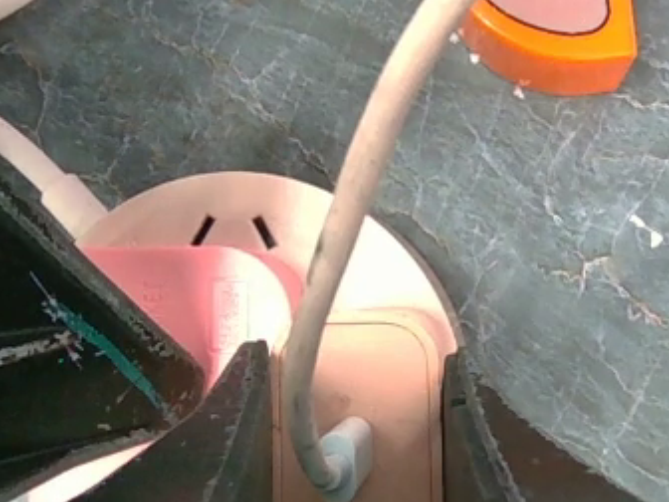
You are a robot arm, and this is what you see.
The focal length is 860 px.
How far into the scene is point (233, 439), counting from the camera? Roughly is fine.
around 4 inches

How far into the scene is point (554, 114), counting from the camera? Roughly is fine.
around 8 inches

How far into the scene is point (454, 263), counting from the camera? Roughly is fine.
around 8 inches

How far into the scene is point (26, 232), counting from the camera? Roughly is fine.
around 5 inches

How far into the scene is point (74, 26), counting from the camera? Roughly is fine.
around 9 inches

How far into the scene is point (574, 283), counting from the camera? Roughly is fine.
around 8 inches

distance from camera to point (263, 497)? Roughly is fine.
around 4 inches

